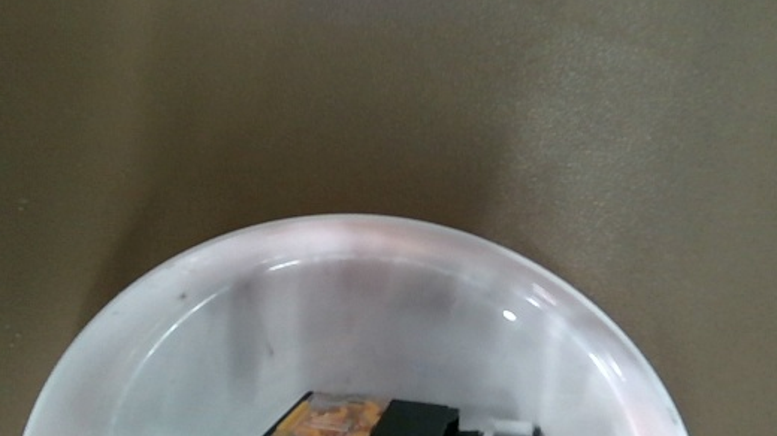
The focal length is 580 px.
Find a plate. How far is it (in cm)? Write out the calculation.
Position in the image: (386, 306)
Endpoints: (32, 415), (679, 415)
Apparent size = 679 - 32 = 647 px
Actual size ~ 16.9 cm
Depth = focal length * actual size / apparent size = 580 * 16.9 / 647 = 15.1 cm
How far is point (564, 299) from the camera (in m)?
0.147
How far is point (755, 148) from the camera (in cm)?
15.2
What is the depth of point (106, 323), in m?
0.147
